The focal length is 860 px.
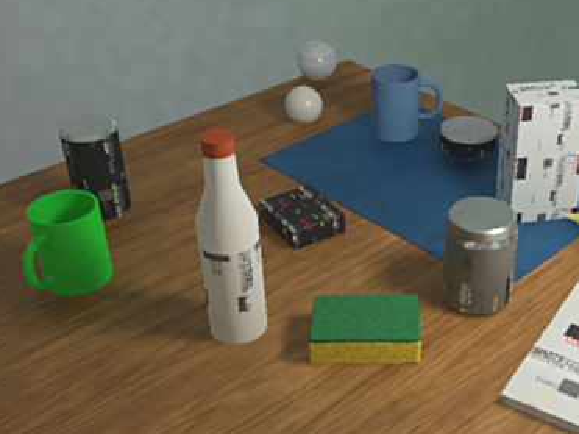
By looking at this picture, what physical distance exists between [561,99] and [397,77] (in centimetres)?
34.9

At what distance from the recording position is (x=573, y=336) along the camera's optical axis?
878 mm

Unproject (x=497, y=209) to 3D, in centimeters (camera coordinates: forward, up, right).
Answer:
(90.7, 0.8, 22.3)

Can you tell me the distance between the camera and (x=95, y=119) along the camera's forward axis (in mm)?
1119

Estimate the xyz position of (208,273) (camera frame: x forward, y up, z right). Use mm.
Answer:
(892, -57, -79)

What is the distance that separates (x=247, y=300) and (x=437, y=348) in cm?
20.5

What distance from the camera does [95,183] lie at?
1111mm

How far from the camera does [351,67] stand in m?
1.53

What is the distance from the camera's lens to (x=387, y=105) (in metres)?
1.26

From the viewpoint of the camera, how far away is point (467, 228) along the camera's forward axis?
881 mm

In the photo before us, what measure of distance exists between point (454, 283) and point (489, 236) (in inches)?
2.98

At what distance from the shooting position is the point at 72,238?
0.98 m

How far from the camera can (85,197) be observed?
102.9 cm

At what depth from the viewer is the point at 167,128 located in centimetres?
136.0

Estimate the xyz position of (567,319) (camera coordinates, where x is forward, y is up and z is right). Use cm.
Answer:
(90.2, -11.2, 30.1)
